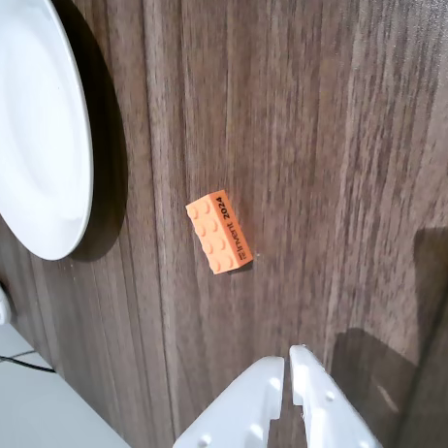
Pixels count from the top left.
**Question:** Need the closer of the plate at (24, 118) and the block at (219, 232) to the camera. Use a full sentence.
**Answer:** Between the plate at (24, 118) and the block at (219, 232), the one closer to the camera is the block.

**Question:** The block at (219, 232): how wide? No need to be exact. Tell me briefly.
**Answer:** The block at (219, 232) is approximately 20 mm in width.

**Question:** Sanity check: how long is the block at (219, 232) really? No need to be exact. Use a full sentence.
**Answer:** The object referred to as the block at (219, 232) is roughly 36 mm long.

